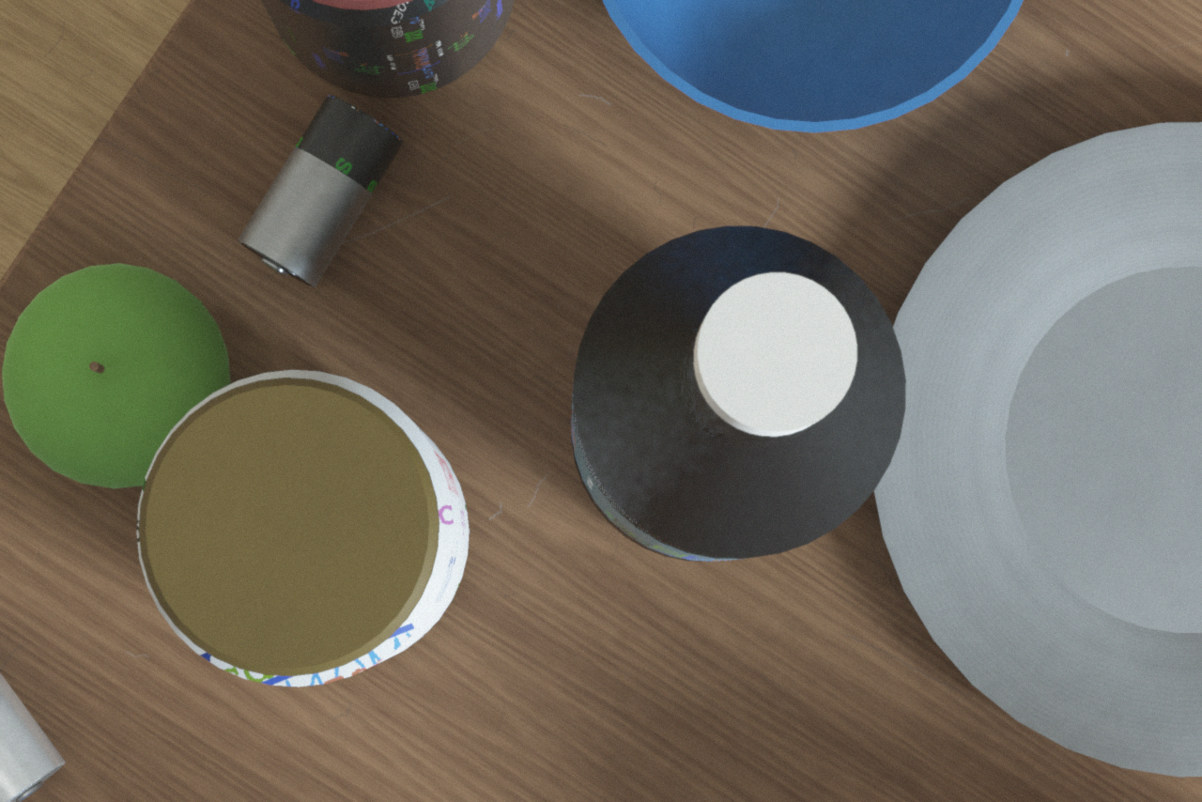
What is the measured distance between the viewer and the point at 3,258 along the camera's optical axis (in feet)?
5.391

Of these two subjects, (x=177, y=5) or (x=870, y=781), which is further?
(x=177, y=5)

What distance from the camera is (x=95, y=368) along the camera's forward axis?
76.8cm

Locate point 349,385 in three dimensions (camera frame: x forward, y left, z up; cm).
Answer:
(71.4, 6.3, 0.4)

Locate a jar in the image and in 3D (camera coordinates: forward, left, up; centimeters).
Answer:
(300, 529), at (69.3, 7.3, -3.1)

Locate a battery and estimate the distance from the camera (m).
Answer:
(320, 191), 0.814 m

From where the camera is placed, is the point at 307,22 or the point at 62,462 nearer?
the point at 307,22

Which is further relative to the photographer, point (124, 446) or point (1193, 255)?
point (1193, 255)

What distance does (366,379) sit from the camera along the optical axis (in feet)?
2.746

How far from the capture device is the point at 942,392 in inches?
32.55

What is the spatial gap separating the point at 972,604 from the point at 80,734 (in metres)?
0.261

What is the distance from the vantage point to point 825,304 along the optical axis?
537 millimetres

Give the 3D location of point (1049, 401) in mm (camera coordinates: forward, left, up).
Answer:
(835, -131, 0)

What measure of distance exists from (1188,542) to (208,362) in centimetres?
28.8

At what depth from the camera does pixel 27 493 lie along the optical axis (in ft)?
2.735

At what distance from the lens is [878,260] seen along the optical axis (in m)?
0.841

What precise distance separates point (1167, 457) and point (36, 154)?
962 mm

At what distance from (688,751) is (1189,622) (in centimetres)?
15.0

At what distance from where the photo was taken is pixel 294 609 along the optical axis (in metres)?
0.692
